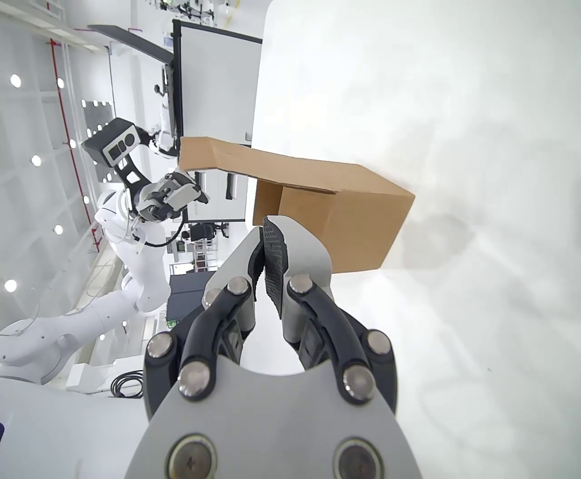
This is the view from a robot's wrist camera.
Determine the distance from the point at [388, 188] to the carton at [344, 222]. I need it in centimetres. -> About 5.3 cm.
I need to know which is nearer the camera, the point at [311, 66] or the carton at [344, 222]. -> The carton at [344, 222].
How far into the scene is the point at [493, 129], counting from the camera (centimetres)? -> About 12.2 cm.
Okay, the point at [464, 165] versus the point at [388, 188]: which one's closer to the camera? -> The point at [464, 165].
